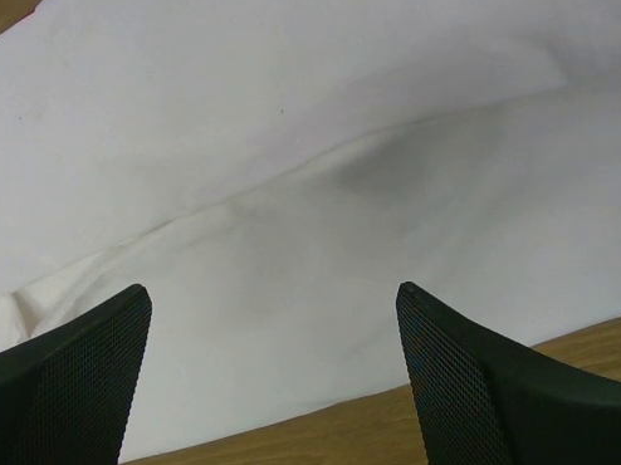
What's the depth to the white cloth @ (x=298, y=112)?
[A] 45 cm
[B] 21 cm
B

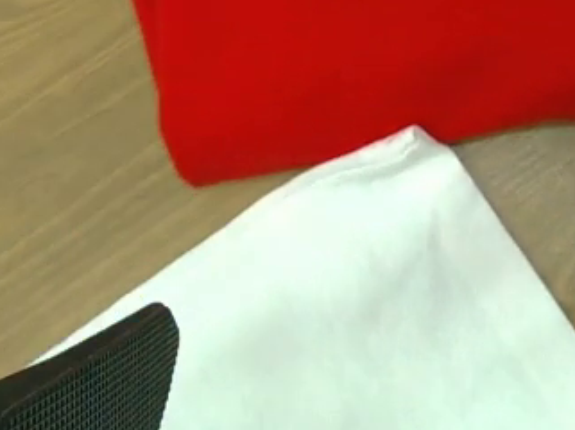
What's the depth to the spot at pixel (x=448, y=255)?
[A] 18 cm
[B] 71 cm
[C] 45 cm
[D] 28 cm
D

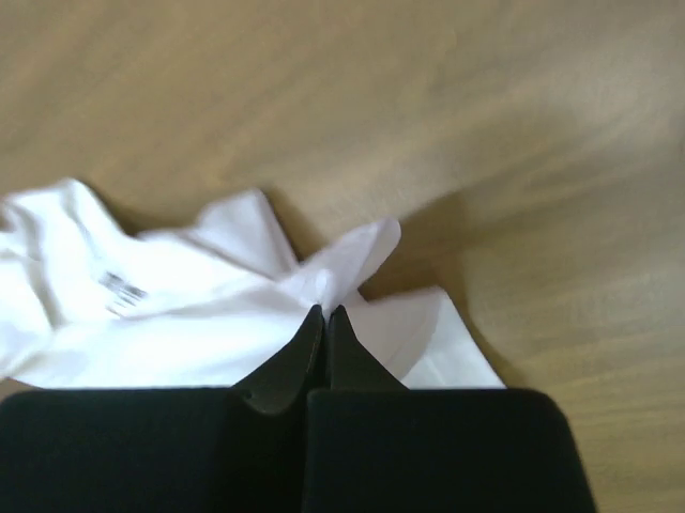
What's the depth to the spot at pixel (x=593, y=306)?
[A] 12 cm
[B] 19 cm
B

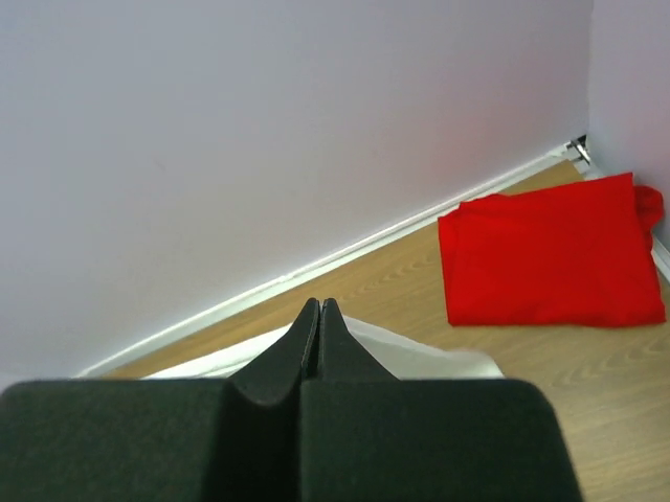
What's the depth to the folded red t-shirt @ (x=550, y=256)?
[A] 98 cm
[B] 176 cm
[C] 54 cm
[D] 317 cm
C

